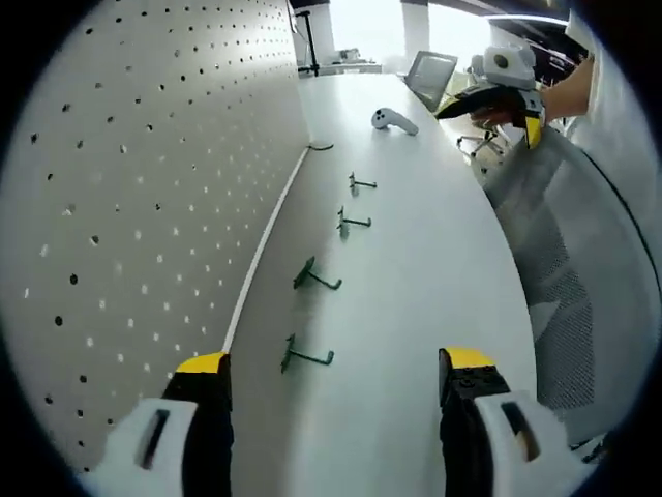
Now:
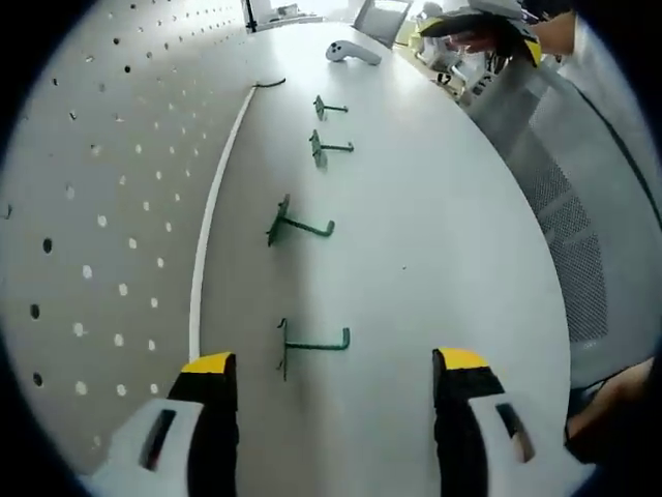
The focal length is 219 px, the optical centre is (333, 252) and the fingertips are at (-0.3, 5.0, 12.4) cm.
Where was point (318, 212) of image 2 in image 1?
[333, 272]
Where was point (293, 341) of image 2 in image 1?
[295, 350]
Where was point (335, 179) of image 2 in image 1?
[351, 249]
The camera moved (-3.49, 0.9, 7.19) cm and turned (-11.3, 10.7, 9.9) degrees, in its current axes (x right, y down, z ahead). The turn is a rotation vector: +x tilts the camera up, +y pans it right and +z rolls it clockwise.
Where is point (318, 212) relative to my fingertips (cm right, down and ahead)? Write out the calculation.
Same point in image 1: (333, 272)
Lens distortion: small
Without the rotation = (333, 272) rotated by (11.3, -10.7, -9.9) degrees = (291, 232)
Shift in x = 291 − 318 = -27 px
Pixels from centre = 291 − 333 = -42 px
Depth = (focal length × move right − pixels from centre × move ahead) ÷ shift = (219 × (-3.49) − (-42) × 7.19) ÷ (-27) = (-764.31 − (-301.98)) ÷ (-27) = -462.33 ÷ (-27) = 17.1 cm
Right of the camera = (x − centre x) × depth ÷ focal length = (318 − 333) × 17.1 ÷ 219 = -1.2 cm
Down from the camera = (y − centre y) × depth ÷ focal length = (212 − 252) × 17.1 ÷ 219 = -3.1 cm
Offset = (right, down, depth) − fingertips = (-1.2, -3.1, 17.1) − (-0.3, 5.0, 12.4) = (-0.9, -8.1, 4.7) cm
Would closing now pinch that exact spot? no
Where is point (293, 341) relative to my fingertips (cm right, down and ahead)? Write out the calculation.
Same point in image 1: (295, 350)
Lens distortion: too large to triangulate
Estimated depth ≈ 13.5 cm
Right of the camera ≈ -2.7 cm
Down from the camera ≈ 5.8 cm
Offset = (right, down, depth) − fingertips = (-2.7, 5.8, 13.5) − (-0.3, 5.0, 12.4) = (-2.4, 0.8, 1.1) cm
Would closing now pinch that exact spot? maybe
